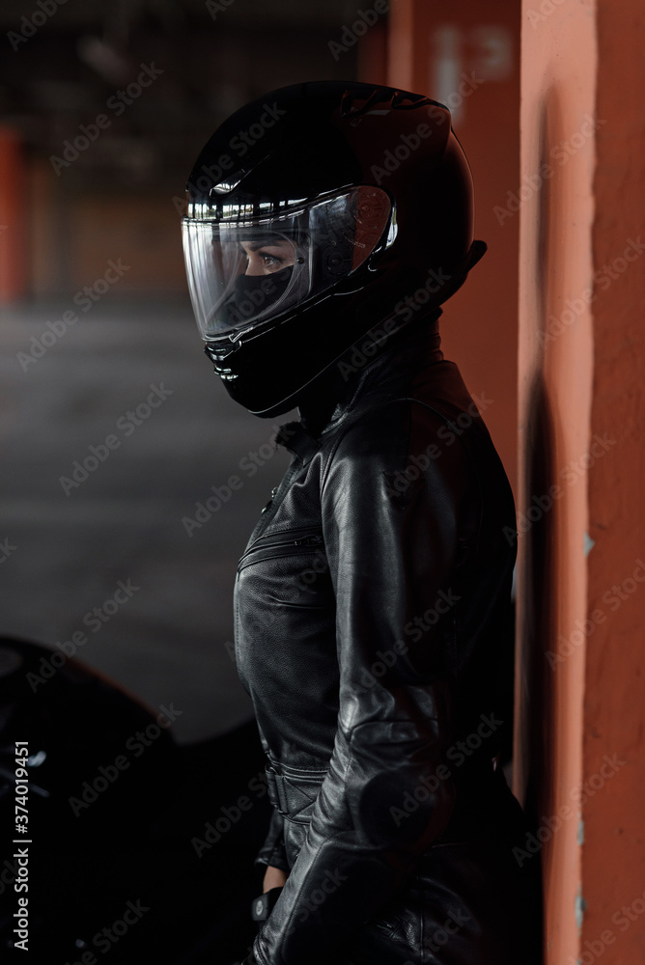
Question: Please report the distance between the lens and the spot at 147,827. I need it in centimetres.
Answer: 188.8 centimetres

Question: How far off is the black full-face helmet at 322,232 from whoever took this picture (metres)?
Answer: 1.299 metres

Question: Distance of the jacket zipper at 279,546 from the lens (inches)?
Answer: 50.9 inches

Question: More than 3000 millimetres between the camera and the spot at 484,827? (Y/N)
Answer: N

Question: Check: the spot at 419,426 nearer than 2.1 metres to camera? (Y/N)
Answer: Y

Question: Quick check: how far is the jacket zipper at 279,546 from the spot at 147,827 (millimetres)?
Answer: 740 millimetres

